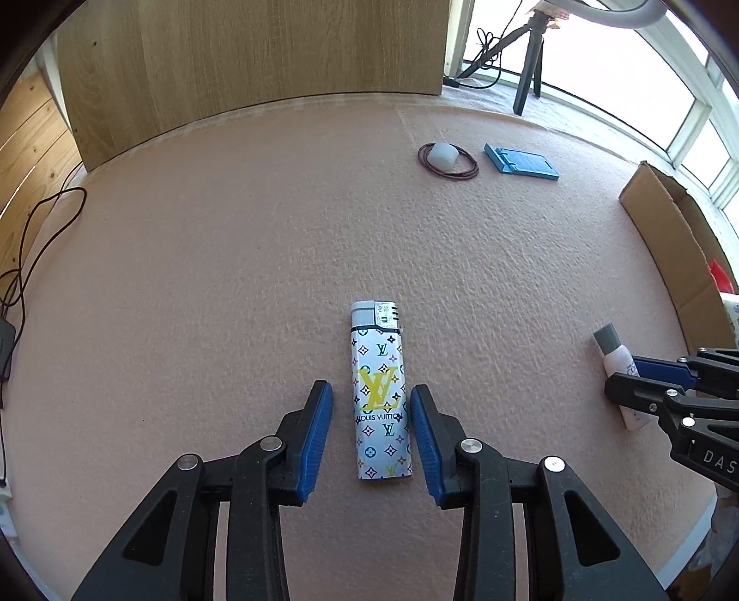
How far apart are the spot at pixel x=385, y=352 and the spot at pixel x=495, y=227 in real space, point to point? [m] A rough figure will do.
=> That's roughly 0.12 meters.
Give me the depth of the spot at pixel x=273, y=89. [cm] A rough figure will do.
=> Roughly 25 centimeters from the viewpoint.
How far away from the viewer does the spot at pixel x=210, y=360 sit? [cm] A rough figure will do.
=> I'd estimate 13 centimeters.
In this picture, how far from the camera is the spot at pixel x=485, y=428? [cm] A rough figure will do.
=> I'd say 12 centimeters.
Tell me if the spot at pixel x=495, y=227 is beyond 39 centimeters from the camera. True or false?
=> False.
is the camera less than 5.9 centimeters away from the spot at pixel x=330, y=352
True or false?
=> False.
